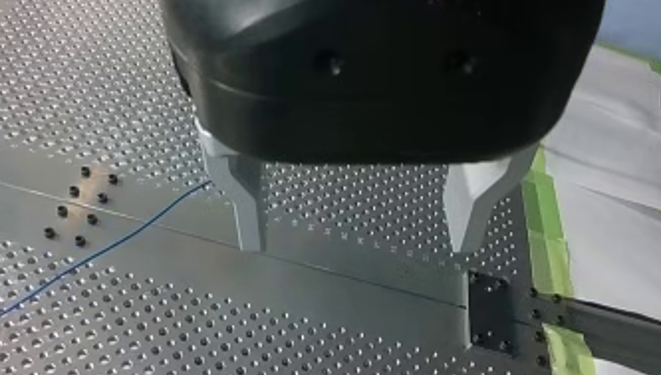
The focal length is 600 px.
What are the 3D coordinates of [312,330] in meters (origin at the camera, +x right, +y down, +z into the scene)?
(-0.018, 0.144, 0.600)

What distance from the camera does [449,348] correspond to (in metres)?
0.627

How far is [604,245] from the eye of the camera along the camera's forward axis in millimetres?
802

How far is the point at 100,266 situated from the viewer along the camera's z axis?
0.586m

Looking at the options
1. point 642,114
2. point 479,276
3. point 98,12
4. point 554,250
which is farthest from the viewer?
point 642,114

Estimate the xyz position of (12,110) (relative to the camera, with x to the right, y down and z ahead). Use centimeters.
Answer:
(-36.7, -8.9, 69.5)

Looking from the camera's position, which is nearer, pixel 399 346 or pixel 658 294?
pixel 399 346

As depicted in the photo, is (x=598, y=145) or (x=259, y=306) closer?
(x=259, y=306)

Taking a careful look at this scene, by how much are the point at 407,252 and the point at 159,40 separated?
458 mm

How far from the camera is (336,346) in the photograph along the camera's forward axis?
1.952 ft

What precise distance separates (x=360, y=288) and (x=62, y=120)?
39.7cm

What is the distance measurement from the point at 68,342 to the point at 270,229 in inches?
9.47

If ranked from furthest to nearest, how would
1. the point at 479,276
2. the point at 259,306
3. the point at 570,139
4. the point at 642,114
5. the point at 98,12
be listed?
the point at 642,114 > the point at 570,139 > the point at 98,12 > the point at 479,276 > the point at 259,306

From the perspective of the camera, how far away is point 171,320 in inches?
22.33

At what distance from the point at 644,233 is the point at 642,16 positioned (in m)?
0.653

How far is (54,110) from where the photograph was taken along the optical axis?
71.2 cm

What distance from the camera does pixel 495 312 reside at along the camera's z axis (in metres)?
0.670

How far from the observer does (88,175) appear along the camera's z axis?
25.92 inches

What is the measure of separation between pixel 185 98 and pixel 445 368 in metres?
0.463

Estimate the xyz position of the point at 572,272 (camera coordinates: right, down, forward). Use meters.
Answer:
(0.298, 0.106, 0.752)

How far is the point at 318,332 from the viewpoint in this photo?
600 millimetres

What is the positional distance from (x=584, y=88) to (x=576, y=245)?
39.7cm

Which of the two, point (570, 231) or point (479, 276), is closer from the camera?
point (479, 276)
